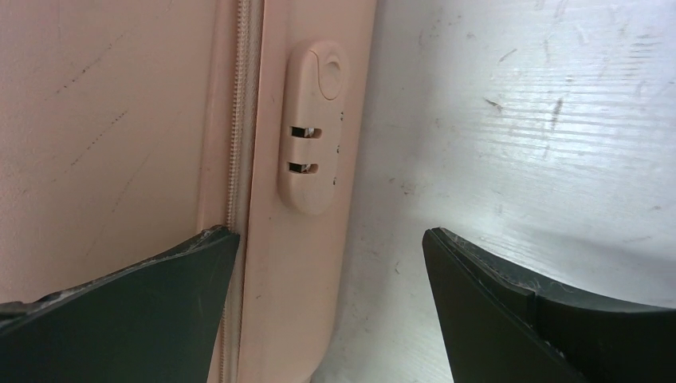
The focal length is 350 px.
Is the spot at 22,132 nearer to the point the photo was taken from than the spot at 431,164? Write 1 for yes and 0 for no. 1
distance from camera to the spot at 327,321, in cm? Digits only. 23.1
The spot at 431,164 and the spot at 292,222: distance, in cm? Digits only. 9.3
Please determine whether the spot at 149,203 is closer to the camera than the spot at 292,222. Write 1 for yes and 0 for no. 1
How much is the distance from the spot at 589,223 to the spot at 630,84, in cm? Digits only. 6.1
